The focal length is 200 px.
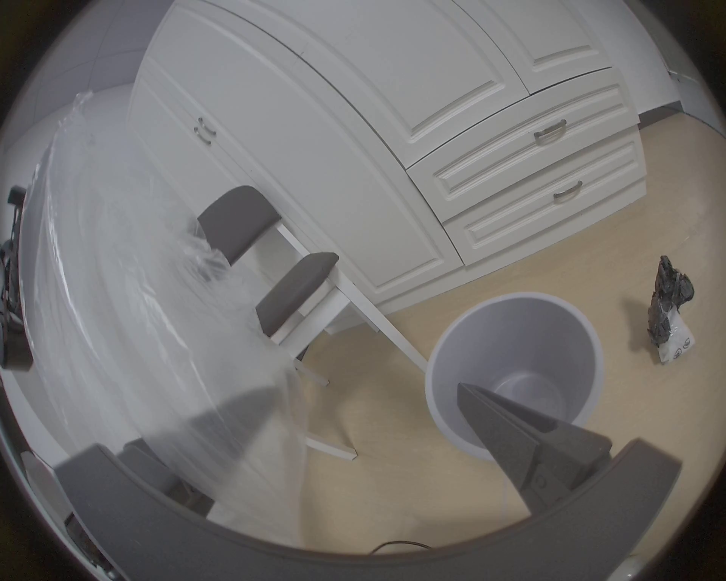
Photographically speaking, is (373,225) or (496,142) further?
(373,225)

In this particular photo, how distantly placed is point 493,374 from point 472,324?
0.155 meters

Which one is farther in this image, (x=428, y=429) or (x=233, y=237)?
(x=233, y=237)

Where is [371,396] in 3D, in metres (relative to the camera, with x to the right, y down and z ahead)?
(0.027, 0.348, 0.597)

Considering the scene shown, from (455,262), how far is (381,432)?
571mm

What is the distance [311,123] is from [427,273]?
593mm

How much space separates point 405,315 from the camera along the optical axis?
0.785 meters

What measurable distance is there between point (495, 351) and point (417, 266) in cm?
40.3

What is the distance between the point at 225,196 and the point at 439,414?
2.596 ft

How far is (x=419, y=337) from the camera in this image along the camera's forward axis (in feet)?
2.125

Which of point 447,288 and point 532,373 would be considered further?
point 447,288

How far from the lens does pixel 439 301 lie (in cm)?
71.1

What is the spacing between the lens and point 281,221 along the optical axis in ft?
2.150

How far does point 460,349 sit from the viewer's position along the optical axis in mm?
302

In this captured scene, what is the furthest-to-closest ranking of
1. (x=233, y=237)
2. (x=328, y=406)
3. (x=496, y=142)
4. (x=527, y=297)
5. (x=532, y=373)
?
1. (x=328, y=406)
2. (x=233, y=237)
3. (x=496, y=142)
4. (x=532, y=373)
5. (x=527, y=297)

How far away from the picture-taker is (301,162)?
0.505m

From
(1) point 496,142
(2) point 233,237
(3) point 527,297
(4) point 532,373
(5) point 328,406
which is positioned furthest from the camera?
(5) point 328,406

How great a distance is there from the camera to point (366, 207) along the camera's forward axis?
0.565 meters

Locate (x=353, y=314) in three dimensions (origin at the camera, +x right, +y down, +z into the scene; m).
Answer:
(-0.047, 0.114, 0.929)

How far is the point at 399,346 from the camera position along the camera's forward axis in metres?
0.425

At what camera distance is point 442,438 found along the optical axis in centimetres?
36.5

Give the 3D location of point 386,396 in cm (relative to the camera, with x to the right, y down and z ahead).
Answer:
(7.1, 32.8, 56.3)

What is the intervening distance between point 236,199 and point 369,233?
1.501ft
